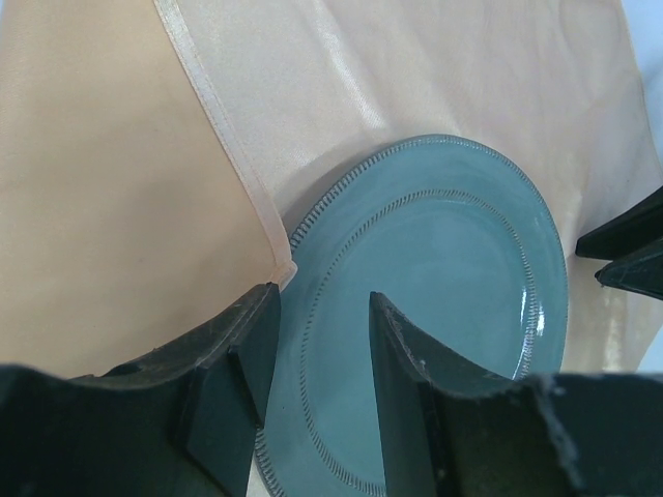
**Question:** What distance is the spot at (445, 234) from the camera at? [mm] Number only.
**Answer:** 219

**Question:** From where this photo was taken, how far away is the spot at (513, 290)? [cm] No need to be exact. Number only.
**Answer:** 25

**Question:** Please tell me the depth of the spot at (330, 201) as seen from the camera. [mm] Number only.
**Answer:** 170

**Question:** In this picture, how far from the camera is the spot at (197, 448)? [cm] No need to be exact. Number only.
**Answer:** 6

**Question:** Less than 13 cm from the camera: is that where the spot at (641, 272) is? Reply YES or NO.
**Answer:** NO

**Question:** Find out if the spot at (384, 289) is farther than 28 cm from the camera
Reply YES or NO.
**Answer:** NO

